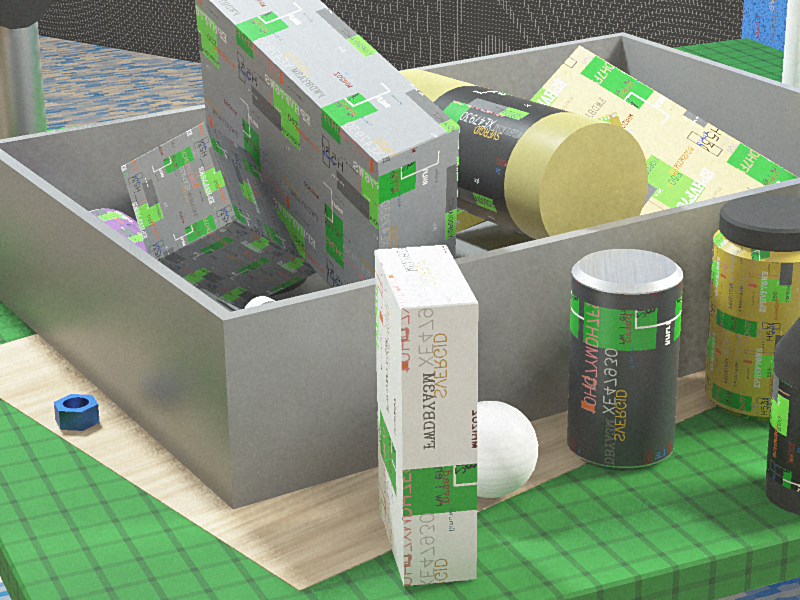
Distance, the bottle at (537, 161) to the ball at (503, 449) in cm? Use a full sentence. Between the bottle at (537, 161) and the ball at (503, 449), the distance is 21.5 cm.
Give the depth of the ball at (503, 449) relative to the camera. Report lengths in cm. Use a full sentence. Along the camera's viewing axis, the ball at (503, 449) is 102.8 cm out.
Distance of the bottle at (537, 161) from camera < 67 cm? no
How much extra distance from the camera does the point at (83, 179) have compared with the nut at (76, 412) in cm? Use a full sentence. The range offset of the point at (83, 179) beyond the nut at (76, 412) is 22.2 cm.
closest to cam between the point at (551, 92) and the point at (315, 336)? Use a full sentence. From the camera's viewpoint, the closer of the point at (551, 92) and the point at (315, 336) is the point at (315, 336).
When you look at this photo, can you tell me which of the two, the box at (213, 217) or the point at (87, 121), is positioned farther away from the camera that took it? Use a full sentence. Out of the box at (213, 217) and the point at (87, 121), the one further from the camera is the point at (87, 121).
